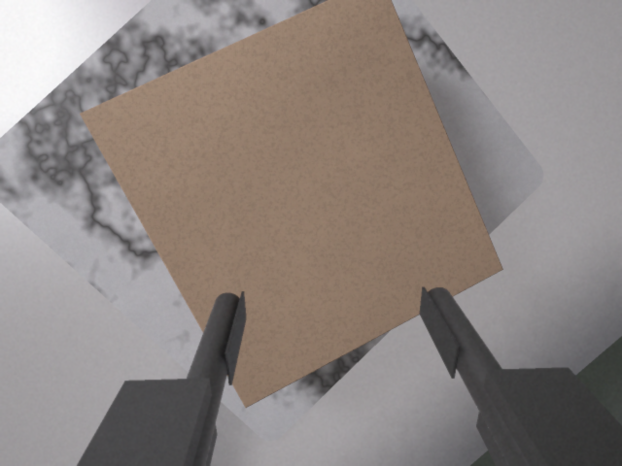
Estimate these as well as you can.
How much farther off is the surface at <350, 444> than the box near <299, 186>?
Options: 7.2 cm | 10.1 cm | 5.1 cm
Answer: 10.1 cm
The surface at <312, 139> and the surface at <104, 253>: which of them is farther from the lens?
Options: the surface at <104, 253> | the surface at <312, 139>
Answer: the surface at <104, 253>
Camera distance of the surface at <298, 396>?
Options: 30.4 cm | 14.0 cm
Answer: 30.4 cm
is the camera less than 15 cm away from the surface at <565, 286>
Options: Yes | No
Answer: No
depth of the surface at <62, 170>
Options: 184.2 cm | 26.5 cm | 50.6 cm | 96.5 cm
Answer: 26.5 cm
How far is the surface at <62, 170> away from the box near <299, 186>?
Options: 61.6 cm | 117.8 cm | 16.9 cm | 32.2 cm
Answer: 16.9 cm
